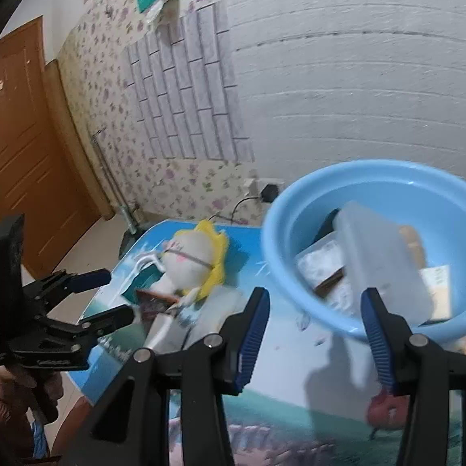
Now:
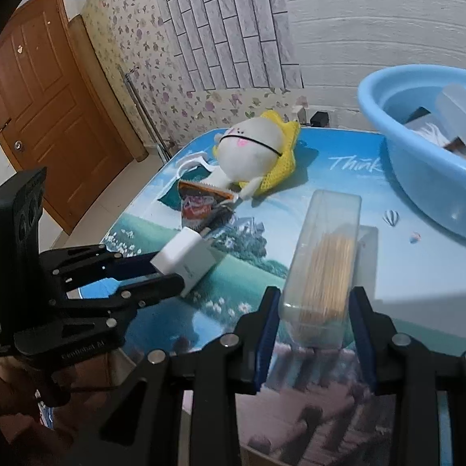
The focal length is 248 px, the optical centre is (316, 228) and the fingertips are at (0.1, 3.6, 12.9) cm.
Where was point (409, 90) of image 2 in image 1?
[322, 196]
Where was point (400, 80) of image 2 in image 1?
[312, 190]
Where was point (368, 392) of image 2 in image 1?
[280, 456]
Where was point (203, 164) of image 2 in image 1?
[155, 262]
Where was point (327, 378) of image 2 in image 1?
[251, 445]
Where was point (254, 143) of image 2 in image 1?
[190, 260]
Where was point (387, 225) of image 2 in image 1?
[296, 330]
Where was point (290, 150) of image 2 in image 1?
[221, 263]
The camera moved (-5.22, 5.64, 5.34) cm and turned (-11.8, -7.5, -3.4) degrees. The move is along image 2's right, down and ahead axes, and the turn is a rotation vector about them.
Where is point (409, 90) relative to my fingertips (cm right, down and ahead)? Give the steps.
Match in image 1: (322, 196)
Lens distortion: too large to triangulate
Depth by eye ~ 23.9 cm
Right of the camera ~ 10.8 cm
Down from the camera ~ -15.9 cm
Offset = (right, down, depth) - fingertips = (10.8, -15.9, 23.9) - (0.1, 3.6, 12.9) = (10.7, -19.5, 11.0) cm
If I closed now, would that point be between the fingertips? no
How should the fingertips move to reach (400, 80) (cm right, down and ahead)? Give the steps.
Match in image 1: (312, 190)
Lens distortion: too large to triangulate
Depth by eye ~ 23.0 cm
Right of the camera ~ 9.5 cm
Down from the camera ~ -16.6 cm
Offset = (right, down, depth) - fingertips = (9.5, -16.6, 23.0) - (0.1, 3.6, 12.9) = (9.4, -20.2, 10.1) cm
If I closed now, would that point be between the fingertips? no
